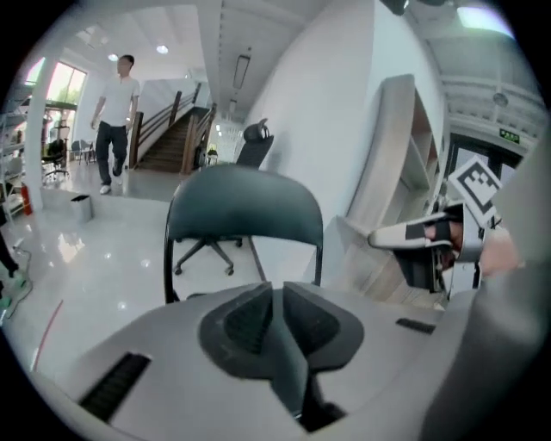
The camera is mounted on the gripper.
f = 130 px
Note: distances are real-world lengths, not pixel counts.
line length pixel (286,219) to pixel (220,105): 515.2 cm
pixel (286,219) camera range: 36.5 cm
depth at pixel (214,249): 95.4 cm
pixel (302,133) z distance from camera: 65.5 cm
